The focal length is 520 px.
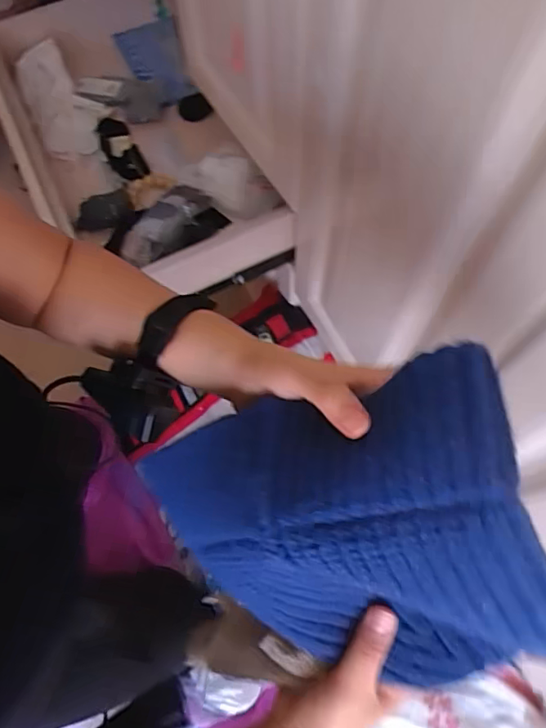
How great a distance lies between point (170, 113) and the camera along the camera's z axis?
977 mm

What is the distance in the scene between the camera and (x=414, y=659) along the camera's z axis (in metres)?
0.348

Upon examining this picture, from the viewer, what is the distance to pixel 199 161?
89.9cm

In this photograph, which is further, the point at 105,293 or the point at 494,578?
the point at 105,293

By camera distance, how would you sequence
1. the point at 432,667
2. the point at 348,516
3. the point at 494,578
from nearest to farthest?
the point at 494,578 < the point at 348,516 < the point at 432,667

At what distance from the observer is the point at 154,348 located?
37.6 centimetres

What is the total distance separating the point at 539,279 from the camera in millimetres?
377

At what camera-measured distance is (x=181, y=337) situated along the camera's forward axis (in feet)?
1.214

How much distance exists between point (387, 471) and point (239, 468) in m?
0.094

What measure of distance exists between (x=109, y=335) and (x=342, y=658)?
0.268 m

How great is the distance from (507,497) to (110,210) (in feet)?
2.661

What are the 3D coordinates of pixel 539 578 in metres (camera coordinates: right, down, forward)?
(0.119, 0.096, 0.243)

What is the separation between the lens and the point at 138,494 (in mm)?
919

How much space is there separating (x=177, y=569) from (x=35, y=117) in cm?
86.3

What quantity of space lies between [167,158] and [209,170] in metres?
0.100

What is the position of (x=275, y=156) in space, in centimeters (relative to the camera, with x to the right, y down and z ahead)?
(0.3, -32.6, 80.0)

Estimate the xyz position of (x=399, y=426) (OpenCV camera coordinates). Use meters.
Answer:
(0.063, 0.030, 0.264)

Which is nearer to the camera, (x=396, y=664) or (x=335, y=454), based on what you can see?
(x=335, y=454)

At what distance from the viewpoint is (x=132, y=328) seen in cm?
38.1

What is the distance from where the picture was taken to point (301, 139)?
0.753 m

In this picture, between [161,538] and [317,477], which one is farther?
[161,538]

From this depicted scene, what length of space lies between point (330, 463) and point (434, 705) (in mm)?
698

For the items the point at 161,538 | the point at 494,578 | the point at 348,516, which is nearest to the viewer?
the point at 494,578
